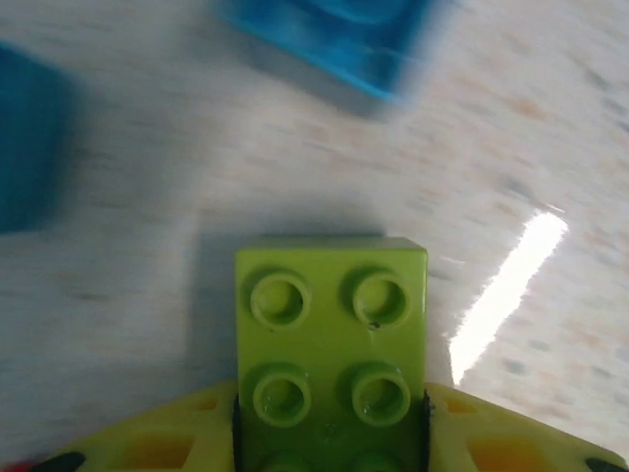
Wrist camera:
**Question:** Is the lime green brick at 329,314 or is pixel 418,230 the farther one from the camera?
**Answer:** pixel 418,230

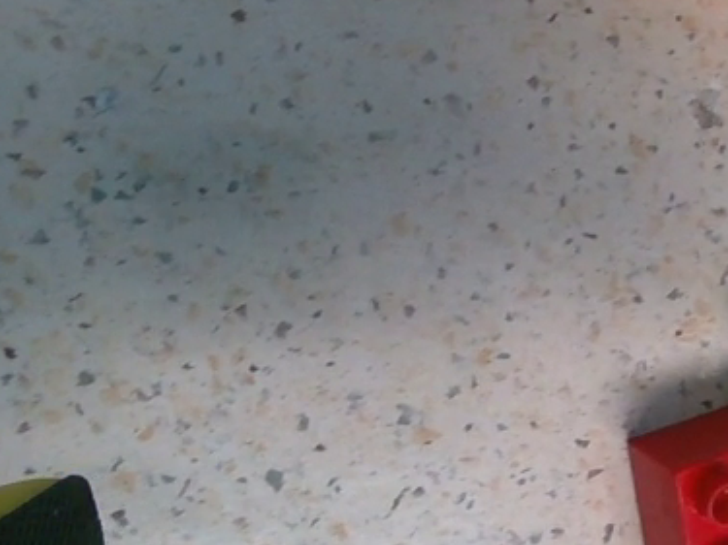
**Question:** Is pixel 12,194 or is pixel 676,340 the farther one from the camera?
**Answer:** pixel 676,340

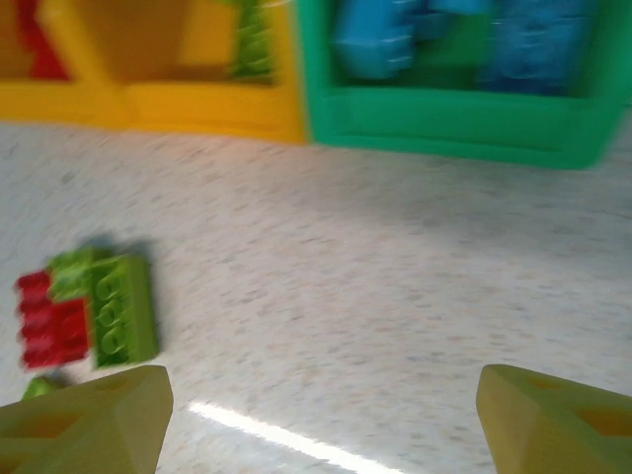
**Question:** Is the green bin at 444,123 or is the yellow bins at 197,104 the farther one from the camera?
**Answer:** yellow bins

